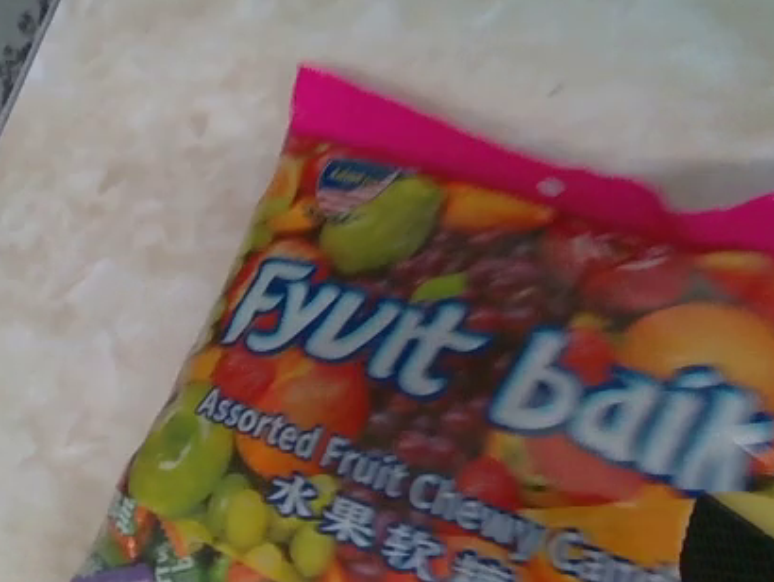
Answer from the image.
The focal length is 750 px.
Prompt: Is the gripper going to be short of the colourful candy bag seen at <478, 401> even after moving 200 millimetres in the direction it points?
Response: nope

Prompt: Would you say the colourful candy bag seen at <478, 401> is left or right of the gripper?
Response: right

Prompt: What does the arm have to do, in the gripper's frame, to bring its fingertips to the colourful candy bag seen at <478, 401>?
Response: 42 millimetres to the right, then 49 millimetres down, then 91 millimetres forward

